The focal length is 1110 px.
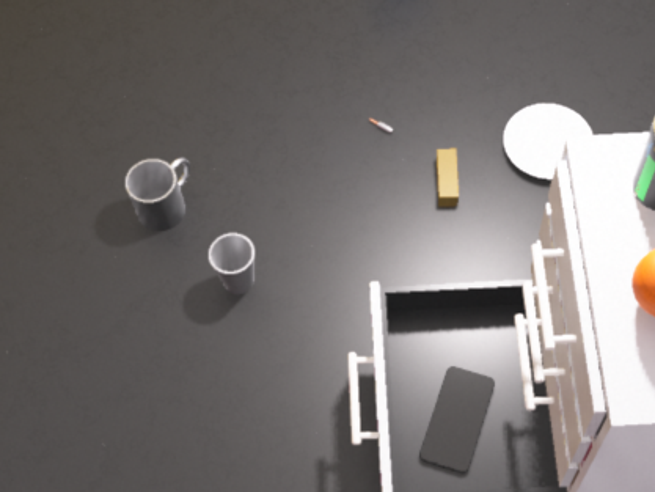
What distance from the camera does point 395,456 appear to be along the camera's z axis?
1420mm

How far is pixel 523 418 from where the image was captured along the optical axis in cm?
149.9

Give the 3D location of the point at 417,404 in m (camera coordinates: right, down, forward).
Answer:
(0.123, 0.218, 1.517)

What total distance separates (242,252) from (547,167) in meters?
0.520

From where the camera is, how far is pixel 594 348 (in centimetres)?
116.0

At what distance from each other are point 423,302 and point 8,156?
77.1 cm

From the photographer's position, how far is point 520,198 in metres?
1.795

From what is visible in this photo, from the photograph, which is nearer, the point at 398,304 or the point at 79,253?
the point at 398,304

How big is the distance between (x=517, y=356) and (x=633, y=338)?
40.6cm

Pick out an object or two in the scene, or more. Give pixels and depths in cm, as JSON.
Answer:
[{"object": "cup", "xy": [231, 260], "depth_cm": 173.5}, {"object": "block", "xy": [446, 178], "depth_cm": 178.6}]

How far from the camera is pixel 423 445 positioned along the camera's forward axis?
148.0 centimetres

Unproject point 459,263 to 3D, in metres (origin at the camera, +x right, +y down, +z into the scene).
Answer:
(0.208, 0.027, 1.744)

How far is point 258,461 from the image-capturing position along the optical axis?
160.5cm

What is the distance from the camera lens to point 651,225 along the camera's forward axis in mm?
1210

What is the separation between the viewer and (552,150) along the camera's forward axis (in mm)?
1832

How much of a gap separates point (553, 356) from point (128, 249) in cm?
74.4
